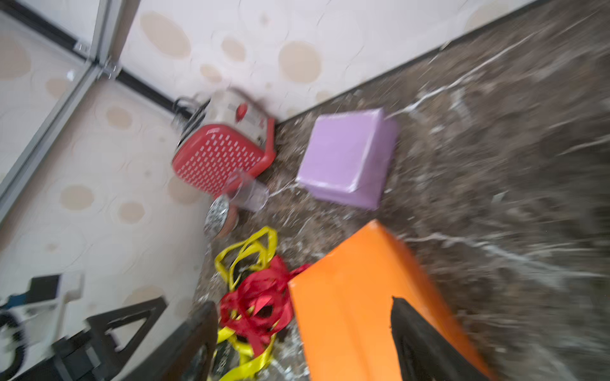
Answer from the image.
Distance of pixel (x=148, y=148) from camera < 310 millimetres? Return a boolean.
False
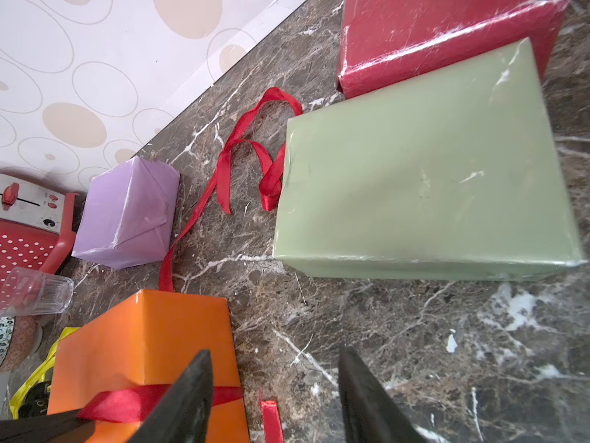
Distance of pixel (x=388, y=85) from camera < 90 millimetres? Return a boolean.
False
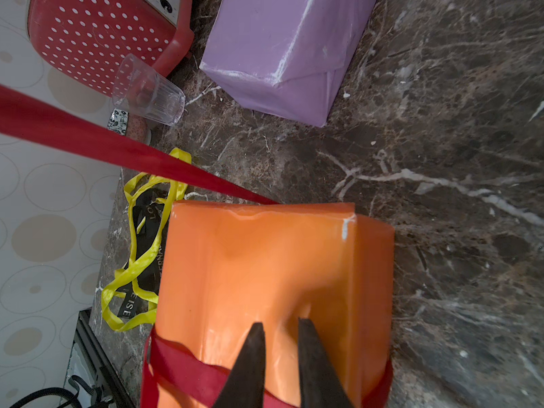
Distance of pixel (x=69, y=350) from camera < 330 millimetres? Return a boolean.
False
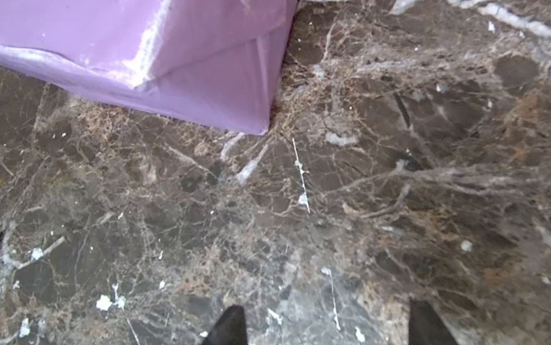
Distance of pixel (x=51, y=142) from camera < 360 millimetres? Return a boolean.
True
